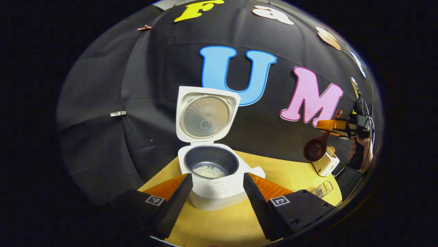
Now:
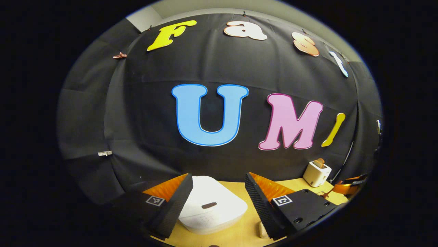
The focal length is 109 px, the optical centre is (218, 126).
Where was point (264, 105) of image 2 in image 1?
[290, 74]
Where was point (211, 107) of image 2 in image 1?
[239, 68]
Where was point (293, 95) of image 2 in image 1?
[317, 73]
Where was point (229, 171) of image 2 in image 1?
[246, 137]
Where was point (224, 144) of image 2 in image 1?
[248, 106]
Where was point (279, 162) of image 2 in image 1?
[295, 136]
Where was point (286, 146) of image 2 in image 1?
[305, 120]
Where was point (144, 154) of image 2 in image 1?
[161, 115]
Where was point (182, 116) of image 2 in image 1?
[208, 75]
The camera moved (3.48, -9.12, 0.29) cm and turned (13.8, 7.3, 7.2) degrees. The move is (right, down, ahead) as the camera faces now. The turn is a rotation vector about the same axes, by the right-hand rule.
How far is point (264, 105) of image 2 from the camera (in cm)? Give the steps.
Same point in image 1: (290, 74)
Lens distortion: too large to triangulate
Estimated depth ≈ 44.5 cm
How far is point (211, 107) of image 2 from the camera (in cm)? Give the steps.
Same point in image 1: (239, 68)
Lens distortion: too large to triangulate
Estimated depth ≈ 46.8 cm
